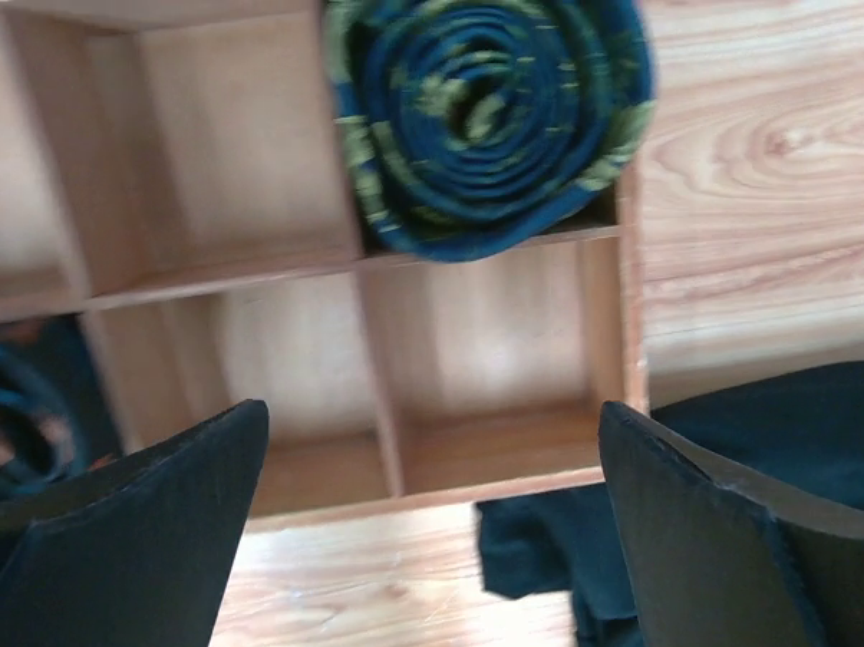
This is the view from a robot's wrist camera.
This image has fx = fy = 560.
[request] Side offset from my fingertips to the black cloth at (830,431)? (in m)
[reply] I'd say 0.15 m to the right.
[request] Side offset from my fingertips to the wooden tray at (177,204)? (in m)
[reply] I'd say 0.10 m to the left.
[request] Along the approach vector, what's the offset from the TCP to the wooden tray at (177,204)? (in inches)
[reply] 4 in from the fingertips.
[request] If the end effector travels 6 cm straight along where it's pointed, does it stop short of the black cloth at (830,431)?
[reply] no
